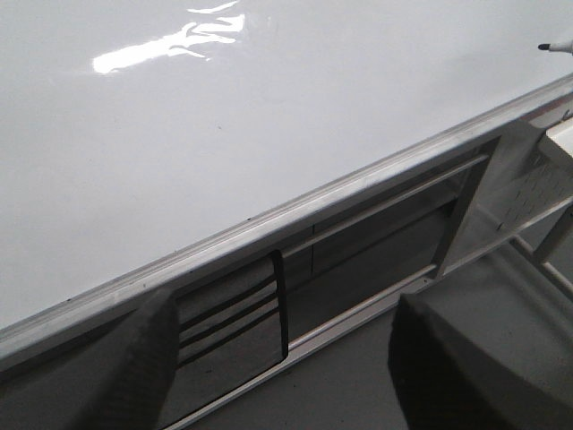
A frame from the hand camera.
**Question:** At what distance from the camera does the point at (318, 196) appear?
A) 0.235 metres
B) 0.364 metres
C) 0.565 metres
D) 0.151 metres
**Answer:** B

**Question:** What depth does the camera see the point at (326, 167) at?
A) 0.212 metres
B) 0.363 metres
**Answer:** B

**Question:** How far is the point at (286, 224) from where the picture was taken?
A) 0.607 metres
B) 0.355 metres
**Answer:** B

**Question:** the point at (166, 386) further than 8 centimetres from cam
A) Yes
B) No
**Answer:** A

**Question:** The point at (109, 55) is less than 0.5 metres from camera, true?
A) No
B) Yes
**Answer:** B

